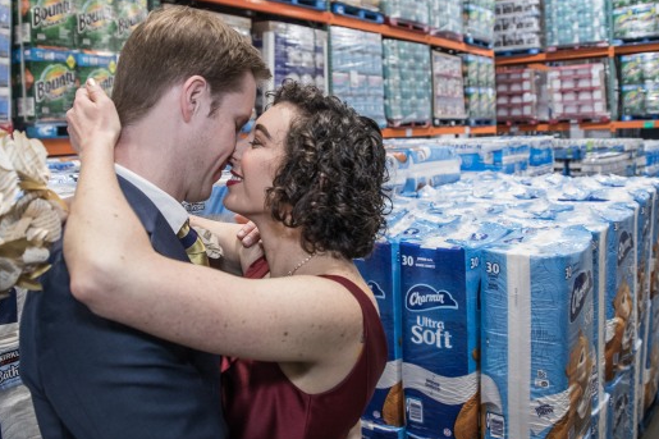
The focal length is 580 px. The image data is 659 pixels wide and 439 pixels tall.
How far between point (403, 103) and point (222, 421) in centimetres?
703

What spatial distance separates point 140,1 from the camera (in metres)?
4.56

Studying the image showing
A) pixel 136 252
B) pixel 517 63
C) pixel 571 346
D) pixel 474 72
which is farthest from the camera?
pixel 517 63

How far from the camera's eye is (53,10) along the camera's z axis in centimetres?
402

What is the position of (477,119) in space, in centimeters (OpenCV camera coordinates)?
(257, -173, 1000)

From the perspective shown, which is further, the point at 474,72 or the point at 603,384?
the point at 474,72

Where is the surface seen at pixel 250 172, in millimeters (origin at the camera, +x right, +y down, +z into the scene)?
(-203, -122, 1482)

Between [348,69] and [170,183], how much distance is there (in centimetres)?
573

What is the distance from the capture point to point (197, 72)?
4.42ft

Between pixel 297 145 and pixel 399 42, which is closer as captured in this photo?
pixel 297 145

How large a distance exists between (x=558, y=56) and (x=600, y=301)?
11819 mm

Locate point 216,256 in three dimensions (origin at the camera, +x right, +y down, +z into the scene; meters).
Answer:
(-0.35, 0.11, 1.84)

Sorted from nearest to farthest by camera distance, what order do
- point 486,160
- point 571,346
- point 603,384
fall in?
point 571,346, point 603,384, point 486,160

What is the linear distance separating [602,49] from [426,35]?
616 cm

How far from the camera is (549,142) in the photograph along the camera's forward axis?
7.05 metres

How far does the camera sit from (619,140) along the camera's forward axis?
8663 mm

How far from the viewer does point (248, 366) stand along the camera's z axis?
139cm

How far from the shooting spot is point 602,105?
12102mm

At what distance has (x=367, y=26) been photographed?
715 cm

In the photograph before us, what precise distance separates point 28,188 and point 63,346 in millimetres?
304

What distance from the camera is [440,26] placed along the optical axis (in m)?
8.54

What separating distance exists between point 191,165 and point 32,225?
1.59 ft

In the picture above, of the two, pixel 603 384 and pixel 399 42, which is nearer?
pixel 603 384
